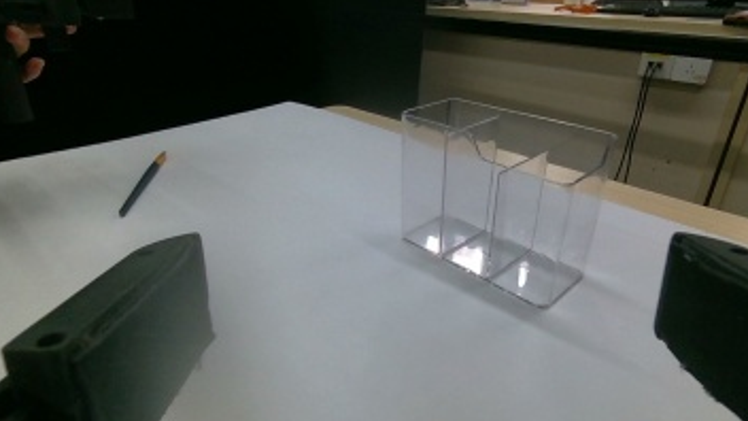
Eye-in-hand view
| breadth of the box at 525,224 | 13.0 cm |
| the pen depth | 47.1 cm |
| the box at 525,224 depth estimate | 27.7 cm |
